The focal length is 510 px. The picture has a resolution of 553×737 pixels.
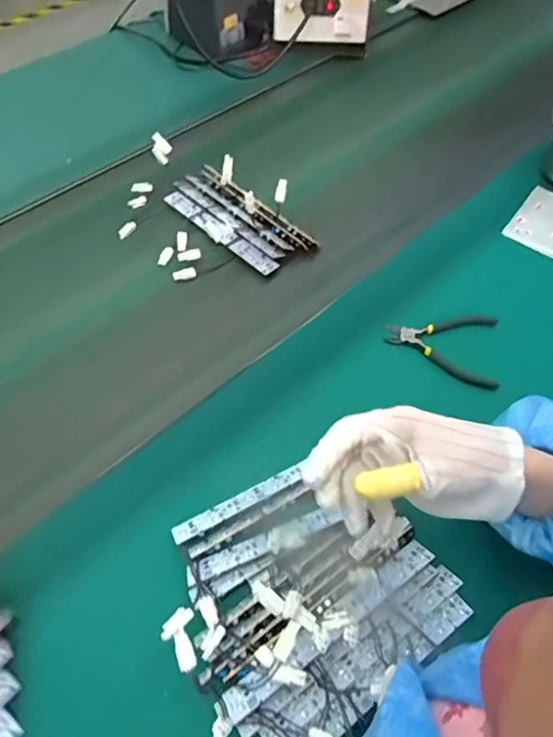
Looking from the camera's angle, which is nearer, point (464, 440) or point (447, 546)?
point (464, 440)

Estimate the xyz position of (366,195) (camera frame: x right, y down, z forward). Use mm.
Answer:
(150, -291, 857)

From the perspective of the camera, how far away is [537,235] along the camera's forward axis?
66.2 centimetres

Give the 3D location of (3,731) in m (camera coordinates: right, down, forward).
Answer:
(-0.201, 0.267, 0.379)

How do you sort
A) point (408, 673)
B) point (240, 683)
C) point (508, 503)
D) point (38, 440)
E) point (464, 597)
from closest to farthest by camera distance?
point (408, 673) → point (508, 503) → point (240, 683) → point (464, 597) → point (38, 440)

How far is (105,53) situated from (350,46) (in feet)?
1.43

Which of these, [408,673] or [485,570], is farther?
[485,570]

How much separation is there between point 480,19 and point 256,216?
0.81 m

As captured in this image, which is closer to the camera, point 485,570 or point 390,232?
point 485,570

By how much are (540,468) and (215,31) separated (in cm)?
84.7

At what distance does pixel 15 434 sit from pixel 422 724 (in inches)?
30.67

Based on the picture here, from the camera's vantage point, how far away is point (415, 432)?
1.130ft

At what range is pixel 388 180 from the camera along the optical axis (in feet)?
2.75

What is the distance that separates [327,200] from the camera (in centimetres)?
87.4

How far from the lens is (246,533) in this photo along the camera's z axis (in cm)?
44.8

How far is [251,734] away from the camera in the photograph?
377 millimetres

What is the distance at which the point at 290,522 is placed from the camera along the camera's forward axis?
44.5 cm

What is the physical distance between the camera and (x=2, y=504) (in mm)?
811

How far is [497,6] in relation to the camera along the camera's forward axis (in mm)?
1120

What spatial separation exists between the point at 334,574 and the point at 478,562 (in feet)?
0.40

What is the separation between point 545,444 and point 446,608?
156mm

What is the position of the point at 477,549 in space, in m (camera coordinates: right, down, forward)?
(0.172, 0.154, 0.440)

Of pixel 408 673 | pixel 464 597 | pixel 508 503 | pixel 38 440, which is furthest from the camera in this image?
pixel 38 440
